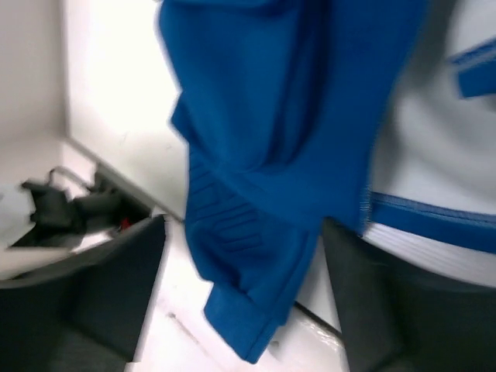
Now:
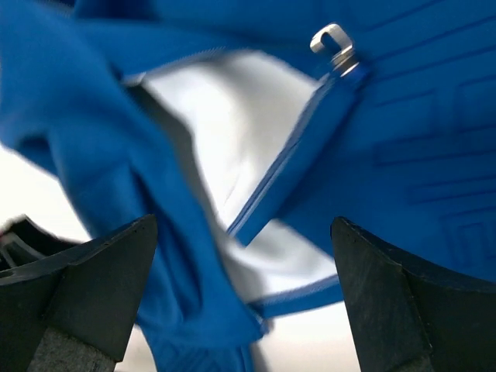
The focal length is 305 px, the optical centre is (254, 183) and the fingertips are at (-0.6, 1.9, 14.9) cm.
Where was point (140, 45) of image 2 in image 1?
out of view
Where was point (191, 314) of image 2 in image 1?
[275, 162]
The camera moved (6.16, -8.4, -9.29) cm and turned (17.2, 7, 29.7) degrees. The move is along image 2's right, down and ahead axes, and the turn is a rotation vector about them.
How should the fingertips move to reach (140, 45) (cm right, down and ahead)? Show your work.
Match in image 1: out of view, so can't triangulate
Depth ≈ 23.1 cm
Right of the camera ≈ -8.7 cm
Down from the camera ≈ -10.6 cm
Offset = (right, down, depth) - fingertips = (-8.7, -10.6, 23.1) - (-0.6, 1.9, 14.9) = (-8.1, -12.5, 8.2) cm
Is that point where the fingertips would close? no
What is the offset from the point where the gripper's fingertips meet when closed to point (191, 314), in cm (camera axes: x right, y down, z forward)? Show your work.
Match in image 1: (275, 162)
Lens distortion: small
With the camera's turn undone = (275, 162) rotated by (-17.2, -7, -29.7) degrees = (249, 253)
Parallax in y = 253 - 314 = -61 px
Pixels from centre = 253 - 183 = 70 px
Depth = (focal length * move down - pixels from centre * move ahead) / parallax = (305 * (-8.4) - 70 * (-9.29)) / (-61) = (-2562 - (-650.3)) / (-61) = -1911.7 / (-61) = 31.3 cm
Right of the camera = (x - centre x) * depth / focal length = (191 - 254) * 31.3 / 305 = -6.5 cm
Down from the camera = (y - centre y) * depth / focal length = (314 - 183) * 31.3 / 305 = 13.4 cm
Offset = (right, down, depth) - fingertips = (-6.5, 13.4, 31.3) - (-0.6, 1.9, 14.9) = (-5.9, 11.5, 16.4) cm
Is that point where the fingertips would close? no
